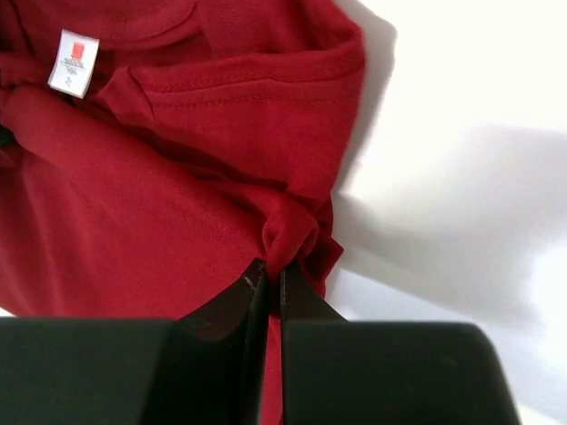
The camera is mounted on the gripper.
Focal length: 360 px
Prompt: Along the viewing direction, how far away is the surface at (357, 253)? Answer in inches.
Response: 5.2in.

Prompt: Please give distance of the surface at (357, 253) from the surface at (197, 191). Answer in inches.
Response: 2.7in.

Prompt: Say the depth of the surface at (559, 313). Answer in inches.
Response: 4.1in.

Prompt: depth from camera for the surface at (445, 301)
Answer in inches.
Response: 4.8in.

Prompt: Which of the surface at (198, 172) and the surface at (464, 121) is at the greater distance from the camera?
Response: The surface at (198, 172).

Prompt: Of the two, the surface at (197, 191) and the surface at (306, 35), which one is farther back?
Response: The surface at (197, 191).

